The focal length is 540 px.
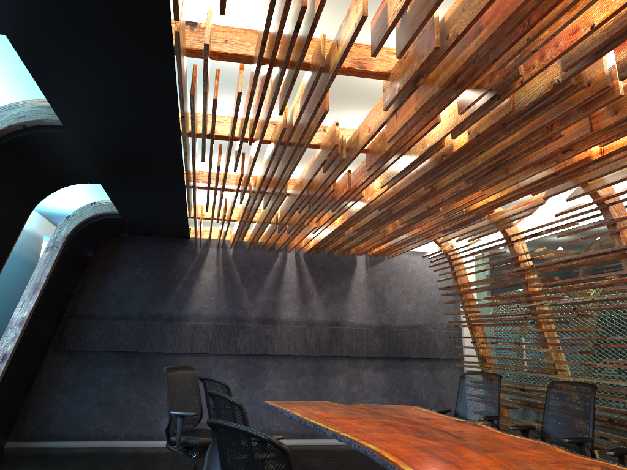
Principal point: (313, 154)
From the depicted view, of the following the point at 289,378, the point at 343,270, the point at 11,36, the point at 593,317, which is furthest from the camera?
the point at 343,270

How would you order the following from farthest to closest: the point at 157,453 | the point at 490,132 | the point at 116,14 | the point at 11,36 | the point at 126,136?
1. the point at 157,453
2. the point at 126,136
3. the point at 490,132
4. the point at 11,36
5. the point at 116,14

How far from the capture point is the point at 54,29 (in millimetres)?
2800

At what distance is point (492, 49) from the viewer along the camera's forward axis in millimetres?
2643

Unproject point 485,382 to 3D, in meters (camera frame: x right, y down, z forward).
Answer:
(1.98, 2.63, 6.19)

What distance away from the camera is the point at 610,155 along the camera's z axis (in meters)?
4.08

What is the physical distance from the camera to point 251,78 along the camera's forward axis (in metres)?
3.16

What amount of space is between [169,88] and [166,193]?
2.77 meters

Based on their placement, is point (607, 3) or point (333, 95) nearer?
point (607, 3)

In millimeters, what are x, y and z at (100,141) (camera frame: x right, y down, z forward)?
(-1742, -110, 4396)

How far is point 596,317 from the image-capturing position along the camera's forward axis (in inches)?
259

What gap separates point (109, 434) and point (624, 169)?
757 centimetres

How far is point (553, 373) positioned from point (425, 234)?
2.17m

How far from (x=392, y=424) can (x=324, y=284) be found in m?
4.20

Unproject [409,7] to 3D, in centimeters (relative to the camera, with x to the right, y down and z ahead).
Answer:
(47, -72, 263)

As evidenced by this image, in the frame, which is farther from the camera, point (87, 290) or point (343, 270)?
point (343, 270)

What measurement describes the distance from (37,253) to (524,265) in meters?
8.27

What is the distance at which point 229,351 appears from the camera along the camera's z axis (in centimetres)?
845

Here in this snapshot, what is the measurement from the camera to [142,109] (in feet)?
12.4

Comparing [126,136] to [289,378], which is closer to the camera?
[126,136]

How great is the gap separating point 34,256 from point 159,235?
2.78 meters

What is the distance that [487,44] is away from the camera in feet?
8.77

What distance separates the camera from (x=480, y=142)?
393cm
